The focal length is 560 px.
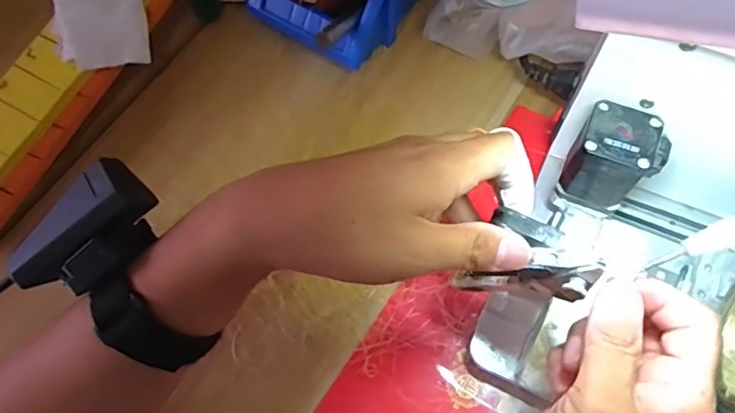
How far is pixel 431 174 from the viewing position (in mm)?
259

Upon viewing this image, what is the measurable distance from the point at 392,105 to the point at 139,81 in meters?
0.23

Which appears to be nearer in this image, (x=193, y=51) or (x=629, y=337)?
(x=629, y=337)

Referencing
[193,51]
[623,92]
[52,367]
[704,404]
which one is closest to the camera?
[704,404]

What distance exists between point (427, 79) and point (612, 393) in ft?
1.10

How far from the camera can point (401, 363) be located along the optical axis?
0.39 metres

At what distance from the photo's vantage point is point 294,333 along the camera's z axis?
0.40 m

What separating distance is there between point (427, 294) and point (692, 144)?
0.20 m

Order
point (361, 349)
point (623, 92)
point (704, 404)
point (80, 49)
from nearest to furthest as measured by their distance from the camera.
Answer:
point (704, 404) → point (623, 92) → point (361, 349) → point (80, 49)

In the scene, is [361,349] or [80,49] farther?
[80,49]

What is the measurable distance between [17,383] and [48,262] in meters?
0.07

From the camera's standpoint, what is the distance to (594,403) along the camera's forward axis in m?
0.24

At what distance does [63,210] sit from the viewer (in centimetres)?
25.9

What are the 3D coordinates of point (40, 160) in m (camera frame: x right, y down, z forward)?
(-0.253, -0.036, 0.427)

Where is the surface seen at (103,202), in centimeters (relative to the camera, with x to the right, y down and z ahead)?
(-12.3, -0.2, 25.6)

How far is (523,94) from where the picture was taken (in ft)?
1.61

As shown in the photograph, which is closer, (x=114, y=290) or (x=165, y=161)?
(x=114, y=290)

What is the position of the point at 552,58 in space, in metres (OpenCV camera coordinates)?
(0.141, -0.113, 0.436)

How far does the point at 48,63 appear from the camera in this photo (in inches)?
17.88

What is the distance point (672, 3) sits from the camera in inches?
6.01

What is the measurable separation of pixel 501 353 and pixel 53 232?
0.28 meters

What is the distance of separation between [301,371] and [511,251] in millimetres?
193

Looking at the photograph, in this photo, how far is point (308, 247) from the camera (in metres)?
0.24
